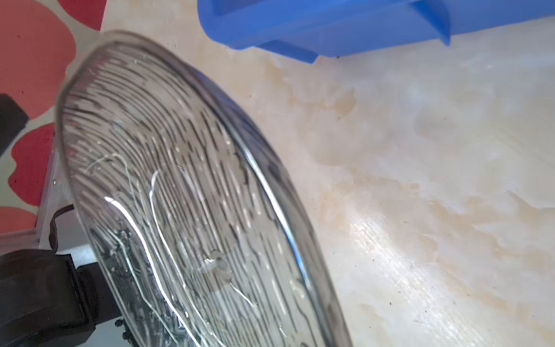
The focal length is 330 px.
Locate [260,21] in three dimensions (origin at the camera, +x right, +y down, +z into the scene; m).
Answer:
(-0.006, -0.063, 0.155)

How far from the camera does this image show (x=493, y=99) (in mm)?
167

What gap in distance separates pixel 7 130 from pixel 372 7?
195mm

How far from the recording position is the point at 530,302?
0.508 feet

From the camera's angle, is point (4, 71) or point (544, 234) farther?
point (4, 71)

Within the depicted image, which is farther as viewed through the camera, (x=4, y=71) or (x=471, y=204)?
(x=4, y=71)

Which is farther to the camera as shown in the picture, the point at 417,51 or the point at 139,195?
the point at 417,51

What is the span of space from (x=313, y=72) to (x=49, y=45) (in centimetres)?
45.2

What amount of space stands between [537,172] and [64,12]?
600 mm

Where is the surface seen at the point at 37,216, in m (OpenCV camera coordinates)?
(-0.422, 0.077, 0.718)

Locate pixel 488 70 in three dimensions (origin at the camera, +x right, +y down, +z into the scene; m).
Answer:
(0.121, -0.057, 0.168)

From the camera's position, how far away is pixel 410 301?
0.679 feet

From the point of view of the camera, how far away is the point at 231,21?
6.65 inches

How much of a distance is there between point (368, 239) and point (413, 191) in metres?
0.05

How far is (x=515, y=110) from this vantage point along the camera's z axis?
0.16 meters

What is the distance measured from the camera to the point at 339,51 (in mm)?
218

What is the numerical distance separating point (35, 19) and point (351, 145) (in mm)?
489

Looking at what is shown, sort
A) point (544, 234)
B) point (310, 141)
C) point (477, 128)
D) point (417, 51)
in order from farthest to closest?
1. point (310, 141)
2. point (417, 51)
3. point (477, 128)
4. point (544, 234)

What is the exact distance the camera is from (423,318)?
0.20 meters

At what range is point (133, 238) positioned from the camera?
18.3cm

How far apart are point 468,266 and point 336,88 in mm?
149

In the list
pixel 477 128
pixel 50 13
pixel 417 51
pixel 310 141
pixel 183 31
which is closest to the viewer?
pixel 477 128

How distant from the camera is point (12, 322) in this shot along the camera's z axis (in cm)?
32.9
